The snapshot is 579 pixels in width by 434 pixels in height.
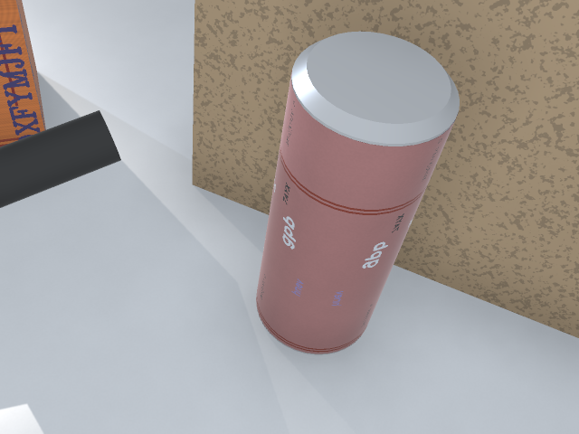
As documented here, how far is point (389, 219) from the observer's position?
20.9 cm

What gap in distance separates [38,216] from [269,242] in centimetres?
13.1

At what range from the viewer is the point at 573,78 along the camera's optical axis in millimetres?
216

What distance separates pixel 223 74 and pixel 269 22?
0.037m

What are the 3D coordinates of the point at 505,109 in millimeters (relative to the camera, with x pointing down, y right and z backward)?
(-40, 80, -235)

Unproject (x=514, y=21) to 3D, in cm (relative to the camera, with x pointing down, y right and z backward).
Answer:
(-6.5, 7.4, -21.1)

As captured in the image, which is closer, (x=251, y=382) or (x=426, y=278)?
(x=251, y=382)

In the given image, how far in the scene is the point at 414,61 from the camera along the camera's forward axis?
202mm

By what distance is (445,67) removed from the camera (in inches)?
9.14

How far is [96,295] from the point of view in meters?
0.286

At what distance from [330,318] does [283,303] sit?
20mm

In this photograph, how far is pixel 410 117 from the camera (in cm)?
18.3

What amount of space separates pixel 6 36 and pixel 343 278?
18.4 cm

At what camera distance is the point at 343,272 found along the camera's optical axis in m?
0.229

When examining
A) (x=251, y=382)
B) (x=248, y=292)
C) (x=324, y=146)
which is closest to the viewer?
(x=324, y=146)

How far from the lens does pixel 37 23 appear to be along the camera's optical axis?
1.341ft

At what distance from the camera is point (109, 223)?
31.3 cm

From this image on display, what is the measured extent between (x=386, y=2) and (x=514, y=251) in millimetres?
126

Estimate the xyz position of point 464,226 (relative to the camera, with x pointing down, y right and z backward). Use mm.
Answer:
(4, 78, -282)

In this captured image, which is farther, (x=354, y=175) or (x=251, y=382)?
(x=251, y=382)

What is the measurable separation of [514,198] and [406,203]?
7.6 cm

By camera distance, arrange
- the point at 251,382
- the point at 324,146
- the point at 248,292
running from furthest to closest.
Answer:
the point at 248,292 → the point at 251,382 → the point at 324,146

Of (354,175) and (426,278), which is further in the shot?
(426,278)
